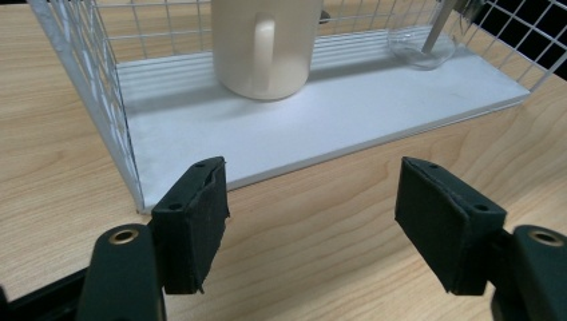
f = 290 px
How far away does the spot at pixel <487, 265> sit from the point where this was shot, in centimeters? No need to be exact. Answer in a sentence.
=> The camera sees the spot at pixel <487, 265> at a depth of 7 centimeters.
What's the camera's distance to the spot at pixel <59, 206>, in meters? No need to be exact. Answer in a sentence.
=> Looking through the camera, the spot at pixel <59, 206> is about 0.18 meters away.
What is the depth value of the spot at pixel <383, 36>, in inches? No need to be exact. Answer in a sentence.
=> In this image, the depth of the spot at pixel <383, 36> is roughly 14 inches.
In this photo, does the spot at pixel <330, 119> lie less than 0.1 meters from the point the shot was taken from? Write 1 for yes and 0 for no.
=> 0
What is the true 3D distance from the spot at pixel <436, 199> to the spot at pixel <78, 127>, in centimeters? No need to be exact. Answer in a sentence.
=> The distance from the spot at pixel <436, 199> to the spot at pixel <78, 127> is 25 centimeters.
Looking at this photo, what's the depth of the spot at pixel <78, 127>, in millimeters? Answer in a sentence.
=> The depth of the spot at pixel <78, 127> is 222 millimeters.
